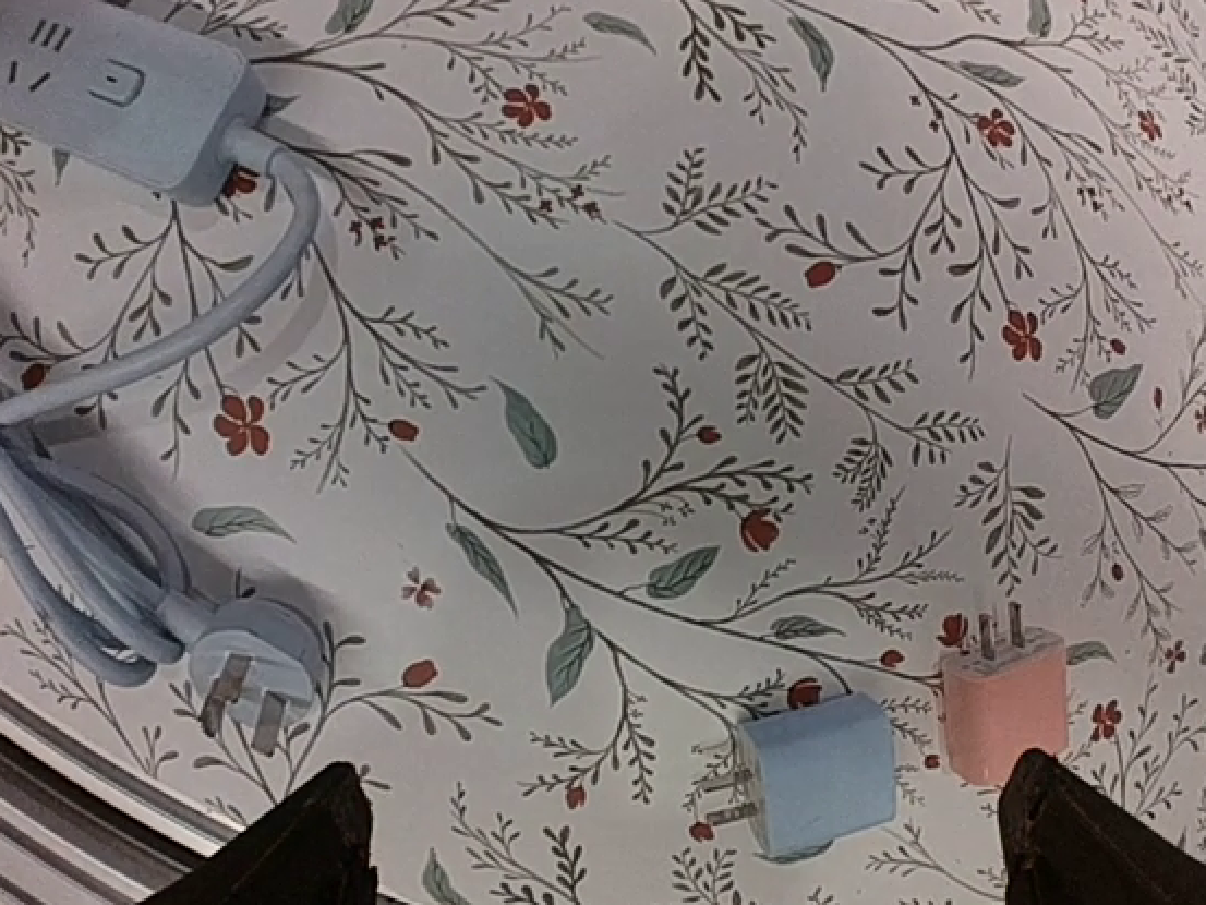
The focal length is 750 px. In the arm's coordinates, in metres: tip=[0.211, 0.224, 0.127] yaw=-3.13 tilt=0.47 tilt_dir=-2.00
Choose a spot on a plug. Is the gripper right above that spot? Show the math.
Plug: at (1006, 692)
Where the gripper would land: (595, 611)
Offset right in the picture: about 0.125 m
Offset up in the picture: about -0.034 m
Picture right, in the arm's axes = (cos(yaw), sin(yaw)) = (cos(-3.13), sin(-3.13)) = (-1.000, -0.012)
Picture up, in the arm's axes = (-sin(yaw), cos(yaw)) = (0.012, -1.000)
Move = offset right * picture right + offset up * picture up = 0.125 * (-1.000, -0.012) + (-0.034) * (0.012, -1.000) = (-0.125, 0.033) m
Goal = tip + move = (0.211, 0.224) + (-0.125, 0.033) = (0.086, 0.257) m
Distance to move = sqrt((-0.125)^2 + 0.033^2) = 0.129 m
Lined up (within 0.02 m)? 0.129 >= 0.02, so no
